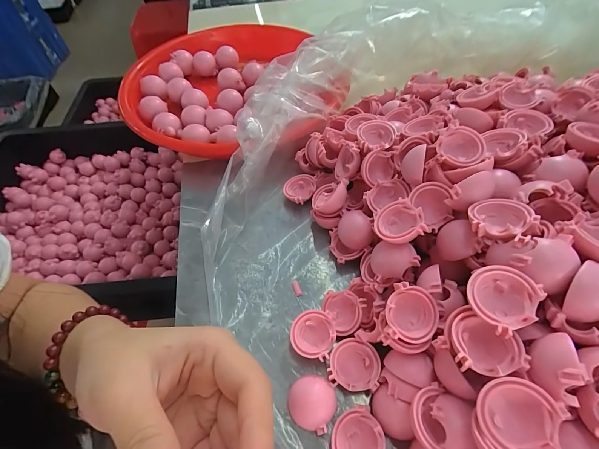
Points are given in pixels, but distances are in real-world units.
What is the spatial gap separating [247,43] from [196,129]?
22.4 cm

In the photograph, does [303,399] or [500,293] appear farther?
[303,399]

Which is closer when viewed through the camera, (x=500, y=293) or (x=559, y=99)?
(x=500, y=293)

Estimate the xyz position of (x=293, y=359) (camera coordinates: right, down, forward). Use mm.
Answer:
(-4, 89, 200)

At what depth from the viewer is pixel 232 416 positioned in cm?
13.9

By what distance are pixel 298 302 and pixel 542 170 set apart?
0.589 feet

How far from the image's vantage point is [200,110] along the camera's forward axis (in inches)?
12.60

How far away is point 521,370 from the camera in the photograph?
13.3cm

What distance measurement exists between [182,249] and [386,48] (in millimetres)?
298

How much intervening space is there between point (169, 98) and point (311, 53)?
168 mm

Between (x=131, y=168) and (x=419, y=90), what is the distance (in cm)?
57.9

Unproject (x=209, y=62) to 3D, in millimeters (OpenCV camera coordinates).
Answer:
(-115, -207, 386)

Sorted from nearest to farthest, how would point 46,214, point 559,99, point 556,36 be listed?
1. point 559,99
2. point 556,36
3. point 46,214

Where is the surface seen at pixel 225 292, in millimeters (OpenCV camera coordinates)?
(-56, 51, 226)

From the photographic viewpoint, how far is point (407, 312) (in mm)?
173

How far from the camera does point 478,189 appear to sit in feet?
0.586

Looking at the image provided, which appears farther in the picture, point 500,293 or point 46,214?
point 46,214

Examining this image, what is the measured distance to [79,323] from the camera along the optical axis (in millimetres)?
212

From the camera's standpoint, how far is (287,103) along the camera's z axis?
0.278m

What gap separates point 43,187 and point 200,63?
1.526ft

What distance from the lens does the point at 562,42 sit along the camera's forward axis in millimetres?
332

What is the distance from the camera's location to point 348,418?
171 millimetres

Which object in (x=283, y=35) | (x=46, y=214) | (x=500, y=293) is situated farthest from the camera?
(x=46, y=214)
